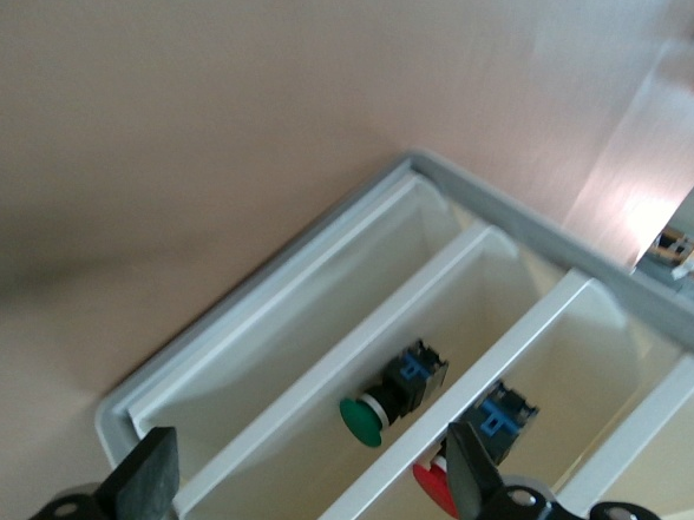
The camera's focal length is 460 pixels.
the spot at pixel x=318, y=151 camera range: 11.2 inches
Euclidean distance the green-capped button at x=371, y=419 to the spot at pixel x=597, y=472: 5.2 inches
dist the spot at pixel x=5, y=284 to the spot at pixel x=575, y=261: 11.9 inches
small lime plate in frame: 0
